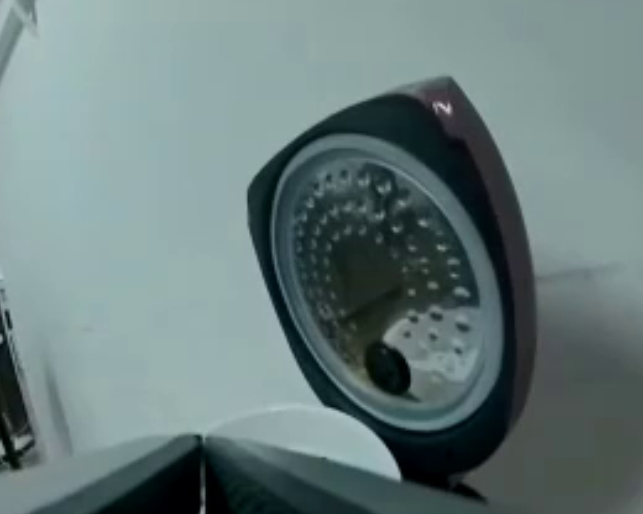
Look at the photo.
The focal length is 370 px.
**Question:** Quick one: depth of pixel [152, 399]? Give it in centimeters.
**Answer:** 72.7 centimeters.

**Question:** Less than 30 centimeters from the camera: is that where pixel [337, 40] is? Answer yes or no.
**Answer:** No.

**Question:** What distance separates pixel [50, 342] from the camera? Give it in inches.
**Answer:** 42.4 inches.

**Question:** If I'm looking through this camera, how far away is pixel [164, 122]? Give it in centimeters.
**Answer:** 57.1 centimeters.

